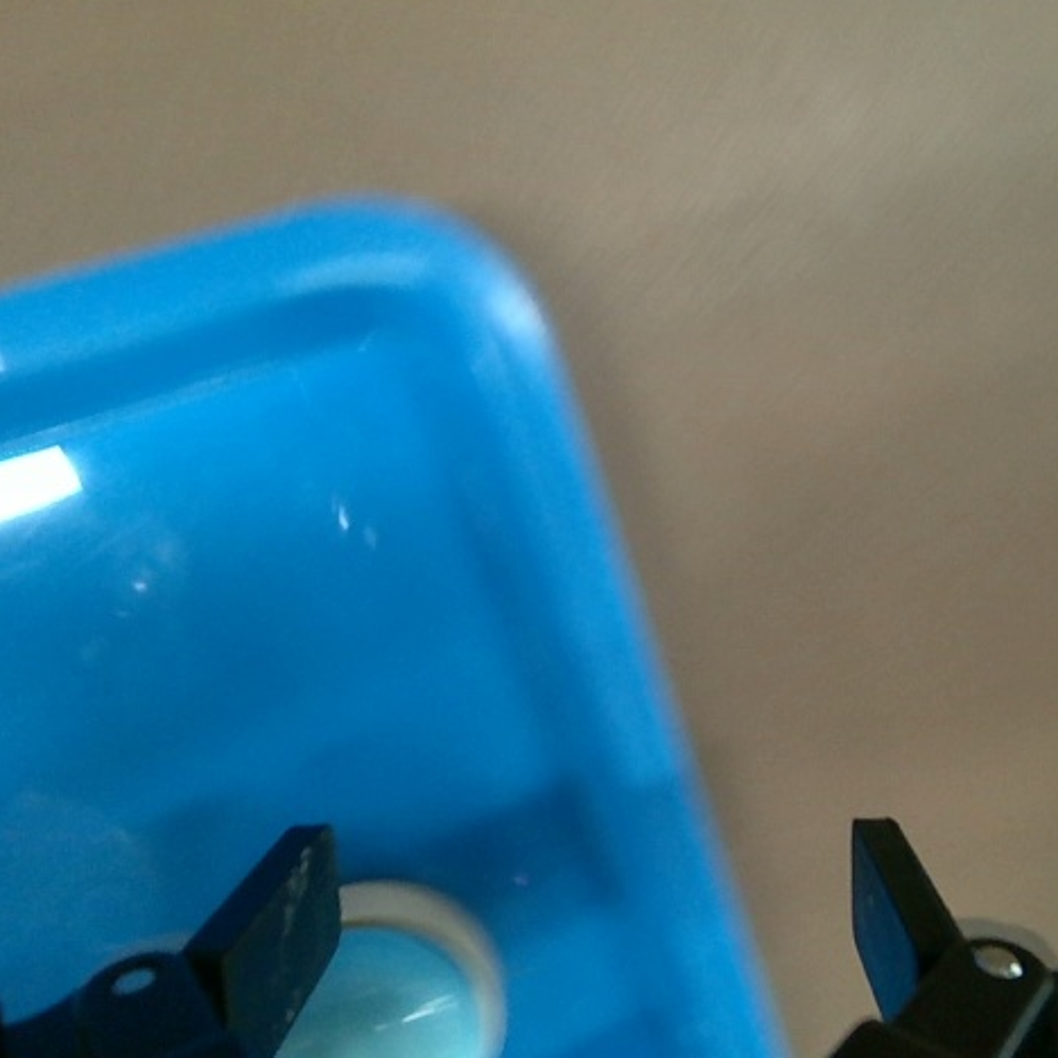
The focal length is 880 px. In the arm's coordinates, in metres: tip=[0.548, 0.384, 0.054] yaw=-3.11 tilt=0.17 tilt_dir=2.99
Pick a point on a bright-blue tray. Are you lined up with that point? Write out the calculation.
Bright-blue tray: pixel (272, 554)
Spot straight below the gripper: (573, 744)
Offset right in the picture ≈ -0.066 m
Offset up in the picture ≈ 0.047 m
Picture right, in the arm's axes = (cos(yaw), sin(yaw)) = (cos(-3.11), sin(-3.11)) = (-1.000, -0.032)
Picture up, in the arm's axes = (-sin(yaw), cos(yaw)) = (0.032, -1.000)
Move = offset right * picture right + offset up * picture up = -0.066 * (-1.000, -0.032) + 0.047 * (0.032, -1.000) = (0.068, -0.045) m
New position = tip + move = (0.548, 0.384) + (0.068, -0.045) = (0.616, 0.339) m
Distance to move = sqrt(0.068^2 + (-0.045)^2) = 0.082 m
Lined up (within 0.02 m)? 0.082 >= 0.02, so no
